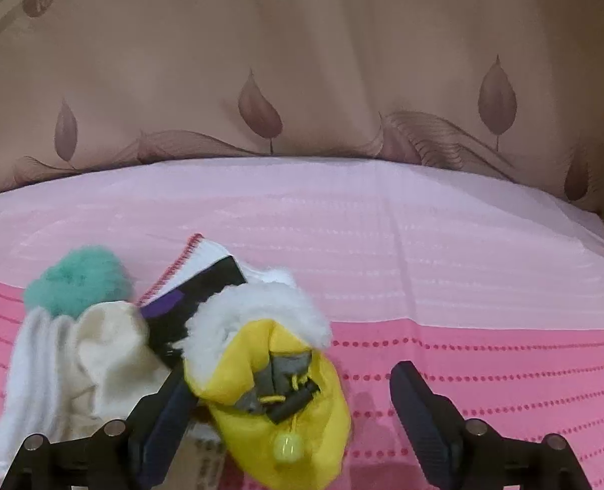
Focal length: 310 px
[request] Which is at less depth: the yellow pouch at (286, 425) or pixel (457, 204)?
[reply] yellow pouch at (286, 425)
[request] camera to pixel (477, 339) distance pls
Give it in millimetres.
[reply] 156
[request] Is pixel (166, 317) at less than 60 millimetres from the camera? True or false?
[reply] false
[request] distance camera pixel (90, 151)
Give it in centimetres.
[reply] 32.8
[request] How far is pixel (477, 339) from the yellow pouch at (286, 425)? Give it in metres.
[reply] 0.127
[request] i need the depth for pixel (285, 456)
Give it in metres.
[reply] 0.087
